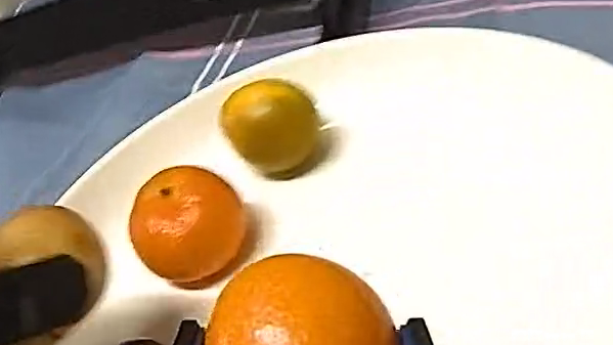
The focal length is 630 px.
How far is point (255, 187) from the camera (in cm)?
26.5
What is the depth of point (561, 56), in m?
0.223
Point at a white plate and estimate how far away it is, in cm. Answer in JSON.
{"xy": [517, 196], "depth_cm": 21.2}
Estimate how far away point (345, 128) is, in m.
0.269
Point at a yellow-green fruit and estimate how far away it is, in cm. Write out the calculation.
Position in the image: (272, 122)
Edge pixels: (237, 89), (309, 160)
Apparent size = √((309 - 237)² + (160 - 89)²) = 101 px
True size ≈ 4.1 cm
Depth = focal length · true size / apparent size = 630 · 4.1 / 101 = 25.6 cm
